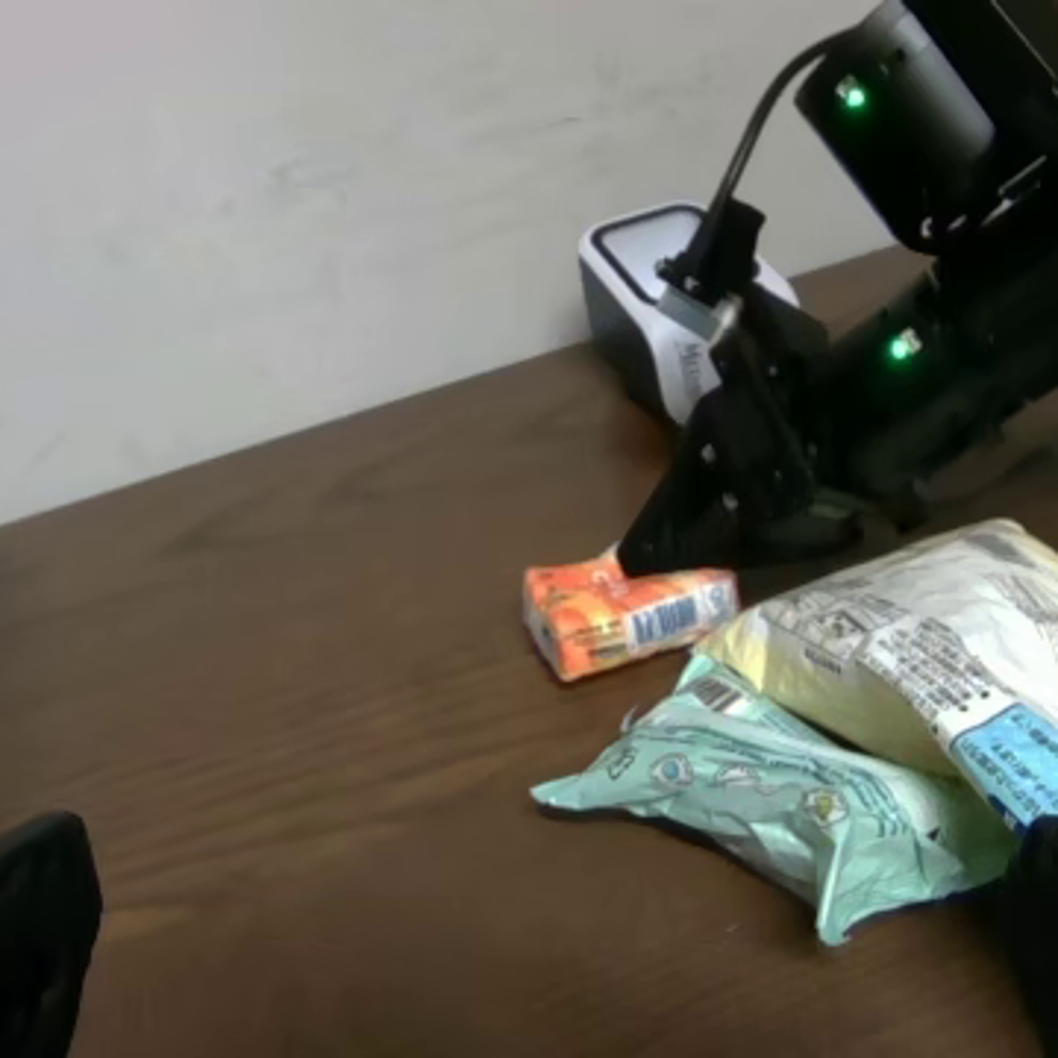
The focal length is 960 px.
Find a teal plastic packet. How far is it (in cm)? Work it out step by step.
Position in the image: (871, 836)
Endpoints: (627, 732), (955, 892)
Apparent size = √((955 − 627)² + (892 − 732)²) = 365 px
True size ≈ 10.0 cm
Depth = focal length × true size ÷ apparent size = 960 × 10.0 ÷ 365 = 26.3 cm
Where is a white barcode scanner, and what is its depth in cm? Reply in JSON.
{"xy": [668, 380], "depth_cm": 48.3}
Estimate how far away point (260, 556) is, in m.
0.471
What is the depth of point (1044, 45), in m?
0.254
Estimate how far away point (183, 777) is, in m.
0.349
